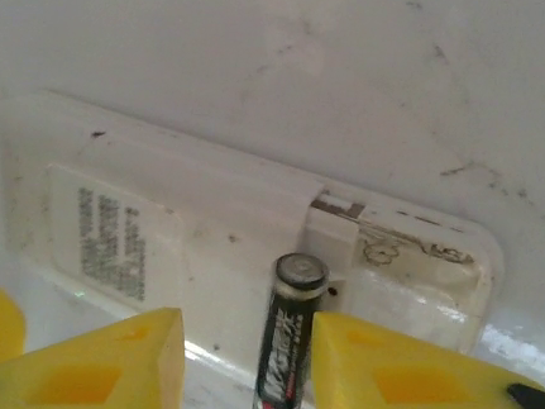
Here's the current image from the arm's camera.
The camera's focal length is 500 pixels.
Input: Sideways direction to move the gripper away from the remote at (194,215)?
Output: Right.
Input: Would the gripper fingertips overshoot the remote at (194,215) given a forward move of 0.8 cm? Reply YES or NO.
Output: NO.
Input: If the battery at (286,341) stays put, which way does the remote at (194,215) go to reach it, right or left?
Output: Right.
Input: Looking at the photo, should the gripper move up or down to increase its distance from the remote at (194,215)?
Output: Down.
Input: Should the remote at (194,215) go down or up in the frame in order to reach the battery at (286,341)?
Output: Down.
